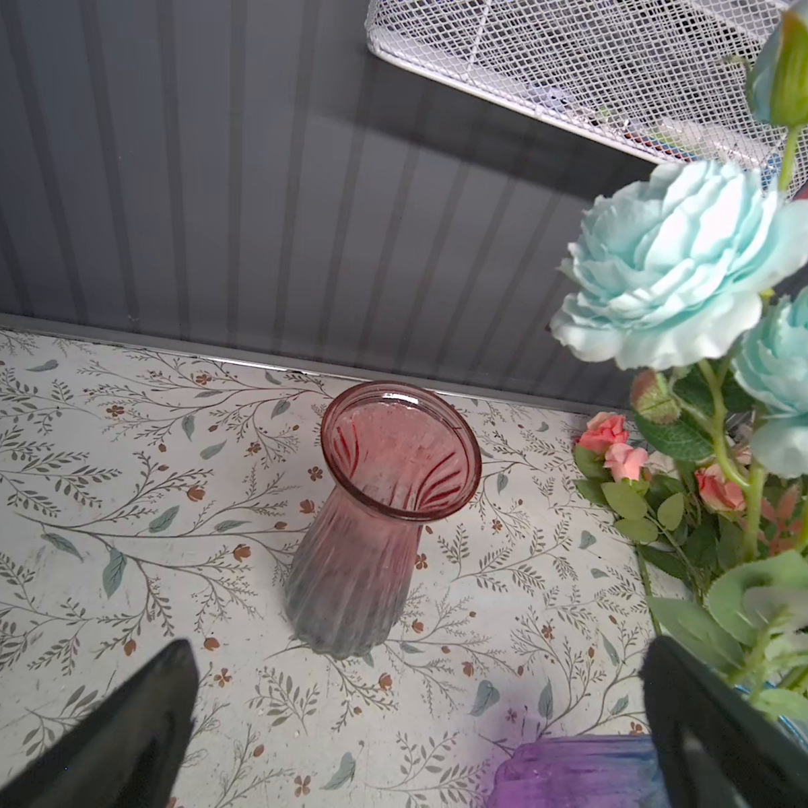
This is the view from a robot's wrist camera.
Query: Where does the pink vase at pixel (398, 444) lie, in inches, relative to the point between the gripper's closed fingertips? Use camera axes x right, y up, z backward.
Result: (-0.5, 1.0, -8.5)
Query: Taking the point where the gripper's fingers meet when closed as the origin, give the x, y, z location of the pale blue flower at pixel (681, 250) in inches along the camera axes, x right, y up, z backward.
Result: (2.9, 3.5, -1.2)
